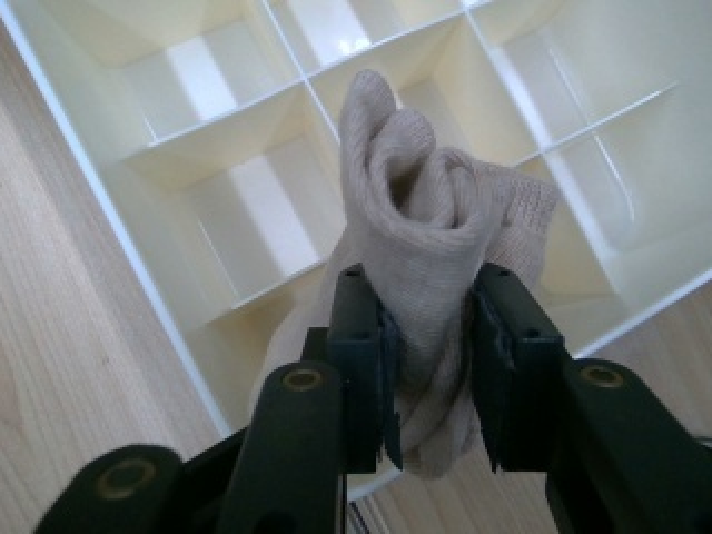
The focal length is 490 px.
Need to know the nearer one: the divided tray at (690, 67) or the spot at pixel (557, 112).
divided tray at (690, 67)
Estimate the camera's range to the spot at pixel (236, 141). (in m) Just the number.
0.182
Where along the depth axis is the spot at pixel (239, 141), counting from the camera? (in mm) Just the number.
182
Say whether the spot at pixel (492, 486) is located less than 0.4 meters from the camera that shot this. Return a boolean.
true
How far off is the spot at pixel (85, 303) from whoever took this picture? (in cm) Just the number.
19.7
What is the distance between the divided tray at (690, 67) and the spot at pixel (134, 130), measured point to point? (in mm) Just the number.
212
